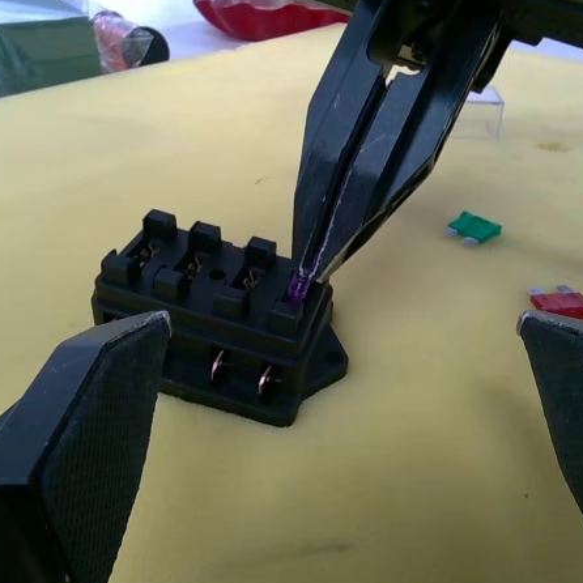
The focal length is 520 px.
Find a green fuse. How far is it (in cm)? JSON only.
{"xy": [472, 228], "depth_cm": 21.4}
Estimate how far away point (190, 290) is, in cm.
14.3
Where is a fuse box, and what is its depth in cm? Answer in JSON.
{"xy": [215, 316], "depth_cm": 13.7}
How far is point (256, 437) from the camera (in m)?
0.13
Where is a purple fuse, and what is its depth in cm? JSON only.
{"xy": [299, 286], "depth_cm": 13.6}
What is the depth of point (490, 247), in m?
0.21
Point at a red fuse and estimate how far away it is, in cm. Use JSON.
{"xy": [565, 303], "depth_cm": 17.0}
